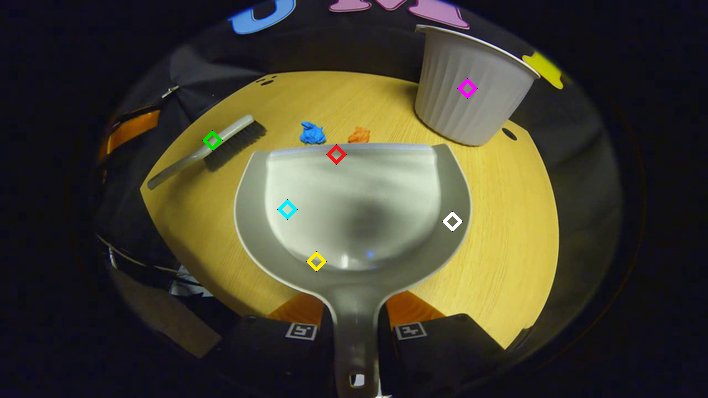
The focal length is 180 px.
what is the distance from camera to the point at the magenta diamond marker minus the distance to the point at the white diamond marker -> 2.5 cm
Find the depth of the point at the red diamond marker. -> 17.3 cm
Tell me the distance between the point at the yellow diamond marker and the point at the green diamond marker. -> 29.5 cm
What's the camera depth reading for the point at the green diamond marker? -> 21.9 cm
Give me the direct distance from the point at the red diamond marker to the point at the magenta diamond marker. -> 22.7 cm
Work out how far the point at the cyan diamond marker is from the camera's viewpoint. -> 17.2 cm
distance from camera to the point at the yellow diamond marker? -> 15.5 cm
